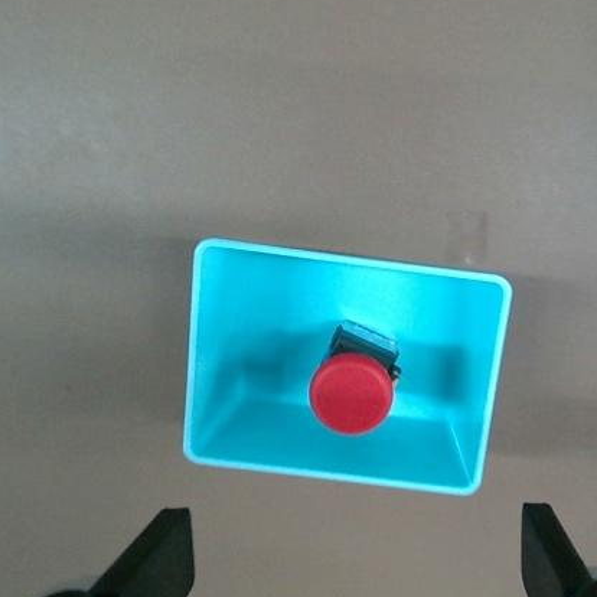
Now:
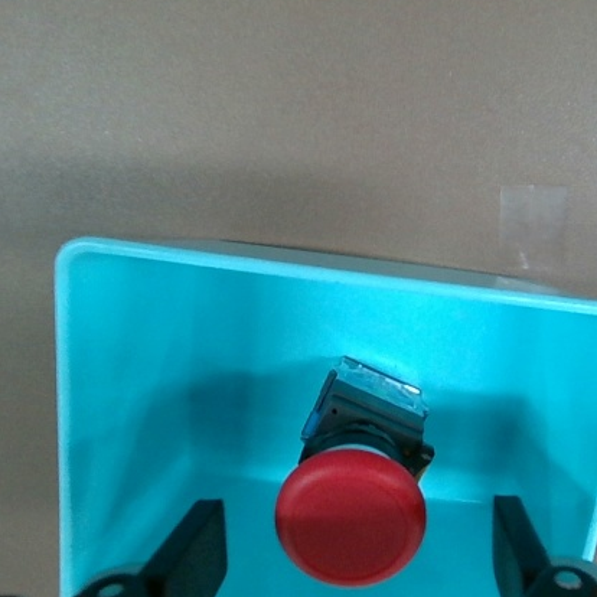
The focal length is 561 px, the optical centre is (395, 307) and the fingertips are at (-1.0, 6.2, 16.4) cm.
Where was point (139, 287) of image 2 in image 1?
[229, 269]
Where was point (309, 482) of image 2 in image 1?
[329, 371]
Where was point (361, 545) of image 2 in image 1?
[357, 408]
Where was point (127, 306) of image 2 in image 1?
[222, 280]
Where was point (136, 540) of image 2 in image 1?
[216, 429]
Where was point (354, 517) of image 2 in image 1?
[354, 391]
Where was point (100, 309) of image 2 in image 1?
[212, 280]
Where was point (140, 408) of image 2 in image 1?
[223, 344]
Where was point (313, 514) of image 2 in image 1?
[331, 388]
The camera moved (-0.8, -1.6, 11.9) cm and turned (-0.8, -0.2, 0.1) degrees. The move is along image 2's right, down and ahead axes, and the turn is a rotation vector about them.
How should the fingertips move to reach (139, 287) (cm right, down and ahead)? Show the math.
Match in image 1: (229, 269)
Lens distortion: small
With the camera's turn undone = (229, 269) rotated by (0.8, 0.2, -0.1) degrees = (231, 261)
Shift in x = 231 - 139 = 92 px
Pixels from centre = 231 - 395 = -164 px
Depth = (focal length * move right - pixels from centre * move ahead) / shift = (561 * (-0.8) - (-164) * 11.9) / 92 = (-448.8 - (-1951.6)) / 92 = 1502.8 / 92 = 16.3 cm
Right of the camera = (x - centre x) * depth / focal length = (139 - 395) * 16.3 / 561 = -7.4 cm
Down from the camera = (y - centre y) * depth / focal length = (287 - 307) * 16.3 / 561 = -0.6 cm
Offset = (right, down, depth) - fingertips = (-7.4, -0.6, 16.3) - (-1.0, 6.2, 16.4) = (-6.4, -6.8, -0.1) cm
Between the fingers? no
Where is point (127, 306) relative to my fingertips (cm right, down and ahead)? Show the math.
Match in image 1: (222, 280)
Lens distortion: small
With the camera's turn undone = (222, 280) rotated by (0.8, 0.2, -0.1) degrees = (224, 272)
Shift in x = 224 - 127 = 97 px
Pixels from centre = 224 - 395 = -171 px
Depth = (focal length * move right - pixels from centre * move ahead) / shift = (561 * (-0.8) - (-171) * 11.9) / 97 = (-448.8 - (-2034.9)) / 97 = 1586.1 / 97 = 16.4 cm
Right of the camera = (x - centre x) * depth / focal length = (127 - 395) * 16.4 / 561 = -7.8 cm
Down from the camera = (y - centre y) * depth / focal length = (306 - 307) * 16.4 / 561 = 0.0 cm
Offset = (right, down, depth) - fingertips = (-7.8, 0.0, 16.4) - (-1.0, 6.2, 16.4) = (-6.8, -6.2, 0.0) cm
Between the fingers? no
